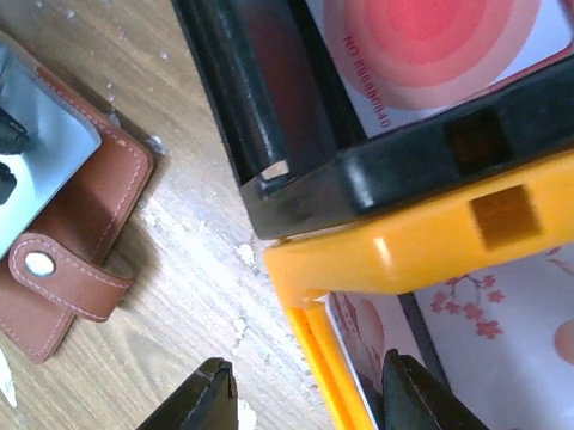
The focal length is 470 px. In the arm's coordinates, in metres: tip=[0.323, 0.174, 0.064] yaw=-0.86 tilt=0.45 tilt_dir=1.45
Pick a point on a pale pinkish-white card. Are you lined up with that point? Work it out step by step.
Pale pinkish-white card: at (569, 339)
Where the gripper would land: (332, 350)
Offset right in the picture ≈ 0.056 m
Offset up in the picture ≈ -0.004 m
Picture right, in the arm's axes = (cos(yaw), sin(yaw)) = (cos(-0.86), sin(-0.86)) = (0.652, -0.758)
Picture up, in the arm's axes = (-sin(yaw), cos(yaw)) = (0.758, 0.652)
Move = offset right × picture right + offset up × picture up = 0.056 × (0.652, -0.758) + (-0.004) × (0.758, 0.652) = (0.033, -0.045) m
Goal = tip + move = (0.323, 0.174) + (0.033, -0.045) = (0.356, 0.129) m
Length of the move = √(0.033² + (-0.045)²) = 0.056 m
Lined up (within 0.02 m)? 0.056 ≥ 0.02, so no
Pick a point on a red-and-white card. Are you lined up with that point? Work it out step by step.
Red-and-white card: at (438, 16)
Where the gripper would land: (332, 350)
Offset right in the picture ≈ 0.021 m
Offset up in the picture ≈ 0.082 m
Picture right, in the arm's axes = (cos(yaw), sin(yaw)) = (cos(-0.86), sin(-0.86)) = (0.652, -0.758)
Picture up, in the arm's axes = (-sin(yaw), cos(yaw)) = (0.758, 0.652)
Move = offset right × picture right + offset up × picture up = 0.021 × (0.652, -0.758) + 0.082 × (0.758, 0.652) = (0.076, 0.038) m
Goal = tip + move = (0.323, 0.174) + (0.076, 0.038) = (0.399, 0.212) m
Length of the move = √(0.076² + 0.038²) = 0.085 m
Lined up (within 0.02 m)? 0.085 ≥ 0.02, so no
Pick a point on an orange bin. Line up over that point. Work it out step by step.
Orange bin: at (486, 219)
Where the gripper would land: (332, 350)
Offset right in the picture ≈ 0.031 m
Offset up in the picture ≈ 0.037 m
Picture right, in the arm's axes = (cos(yaw), sin(yaw)) = (cos(-0.86), sin(-0.86)) = (0.652, -0.758)
Picture up, in the arm's axes = (-sin(yaw), cos(yaw)) = (0.758, 0.652)
Move = offset right × picture right + offset up × picture up = 0.031 × (0.652, -0.758) + 0.037 × (0.758, 0.652) = (0.048, 0.001) m
Goal = tip + move = (0.323, 0.174) + (0.048, 0.001) = (0.371, 0.175) m
Length of the move = √(0.048² + 0.001²) = 0.048 m
Lined up before the move (within 0.02 m)? 0.048 ≥ 0.02, so no
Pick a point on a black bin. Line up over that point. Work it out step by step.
Black bin: at (230, 65)
Where the gripper would land: (332, 350)
Offset right in the picture ≈ -0.026 m
Offset up in the picture ≈ 0.068 m
Picture right, in the arm's axes = (cos(yaw), sin(yaw)) = (cos(-0.86), sin(-0.86)) = (0.652, -0.758)
Picture up, in the arm's axes = (-sin(yaw), cos(yaw)) = (0.758, 0.652)
Move = offset right × picture right + offset up × picture up = -0.026 × (0.652, -0.758) + 0.068 × (0.758, 0.652) = (0.035, 0.064) m
Goal = tip + move = (0.323, 0.174) + (0.035, 0.064) = (0.358, 0.238) m
Length of the move = √(0.035² + 0.064²) = 0.073 m
Lined up before the move (within 0.02 m)? 0.073 ≥ 0.02, so no
